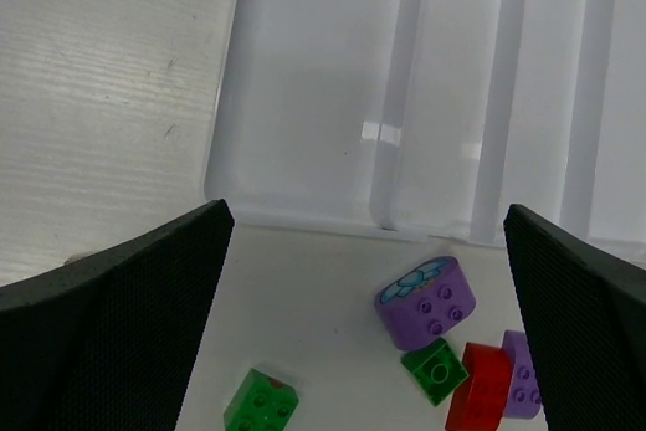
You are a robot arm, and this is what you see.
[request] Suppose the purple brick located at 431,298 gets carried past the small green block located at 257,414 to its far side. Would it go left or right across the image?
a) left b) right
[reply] a)
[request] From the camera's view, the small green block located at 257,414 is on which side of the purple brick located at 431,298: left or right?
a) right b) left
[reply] b)
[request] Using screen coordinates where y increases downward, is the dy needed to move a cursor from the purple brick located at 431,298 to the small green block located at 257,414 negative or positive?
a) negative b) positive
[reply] b)
